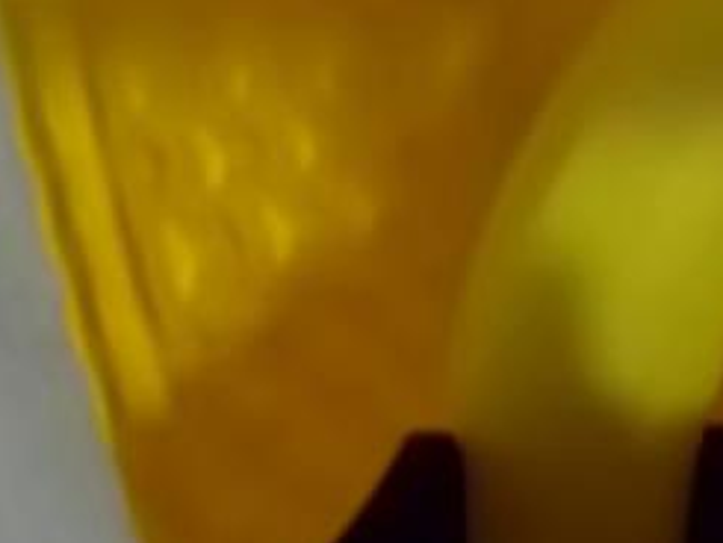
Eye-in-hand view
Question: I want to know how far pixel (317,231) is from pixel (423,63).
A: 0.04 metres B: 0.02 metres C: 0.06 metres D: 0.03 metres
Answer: A: 0.04 metres

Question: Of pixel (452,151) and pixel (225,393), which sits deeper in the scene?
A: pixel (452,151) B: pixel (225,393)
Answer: A: pixel (452,151)

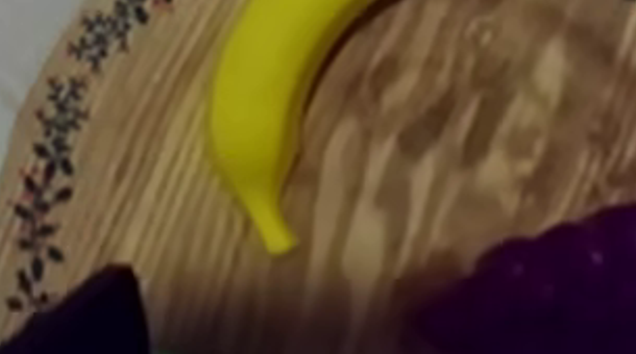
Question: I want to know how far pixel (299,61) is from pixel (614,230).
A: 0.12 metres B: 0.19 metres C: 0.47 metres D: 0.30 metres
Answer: A: 0.12 metres

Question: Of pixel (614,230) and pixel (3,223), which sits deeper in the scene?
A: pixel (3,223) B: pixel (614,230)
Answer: A: pixel (3,223)

